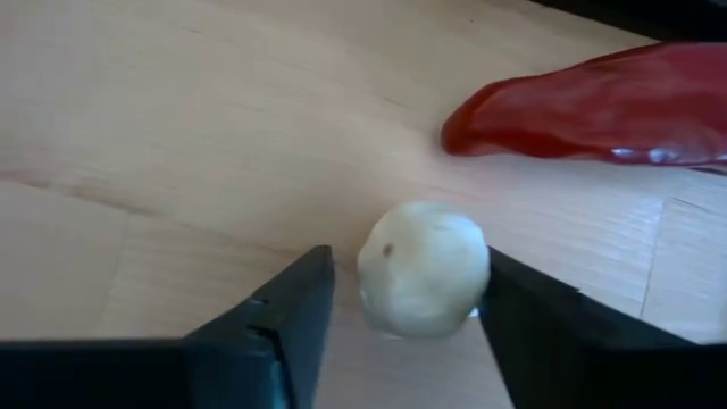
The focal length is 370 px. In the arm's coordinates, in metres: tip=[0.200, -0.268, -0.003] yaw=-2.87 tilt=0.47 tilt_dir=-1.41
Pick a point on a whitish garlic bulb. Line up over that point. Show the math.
Whitish garlic bulb: at (423, 270)
Going straight down, the gripper lands at: (398, 266)
Error right in the image ≈ 0.002 m
Error up in the image ≈ -0.001 m
Image right, in the arm's axes = (cos(yaw), sin(yaw)) = (cos(-2.87), sin(-2.87)) = (-0.963, -0.268)
Image up, in the arm's axes = (-sin(yaw), cos(yaw)) = (0.268, -0.963)
Move = error right × image right + error up × image up = 0.002 × (-0.963, -0.268) + (-0.001) × (0.268, -0.963) = (-0.002, 0.000) m
New position = tip + move = (0.200, -0.268) + (-0.002, 0.000) = (0.198, -0.268) m
Length of the move = √((-0.002)² + 0.000²) = 0.002 m
Lined up before the move (within 0.02 m)? 0.002 < 0.02, so yes
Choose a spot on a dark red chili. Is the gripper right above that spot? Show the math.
Dark red chili: at (591, 108)
Going straight down, the gripper lands at: (398, 266)
Error right in the image ≈ 0.049 m
Error up in the image ≈ 0.041 m
Image right, in the arm's axes = (cos(yaw), sin(yaw)) = (cos(-2.87), sin(-2.87)) = (-0.963, -0.268)
Image up, in the arm's axes = (-sin(yaw), cos(yaw)) = (0.268, -0.963)
Move = error right × image right + error up × image up = 0.049 × (-0.963, -0.268) + 0.041 × (0.268, -0.963) = (-0.036, -0.053) m
New position = tip + move = (0.200, -0.268) + (-0.036, -0.053) = (0.164, -0.321) m
Length of the move = √((-0.036)² + (-0.053)²) = 0.064 m
Lined up (within 0.02 m)? 0.064 ≥ 0.02, so no
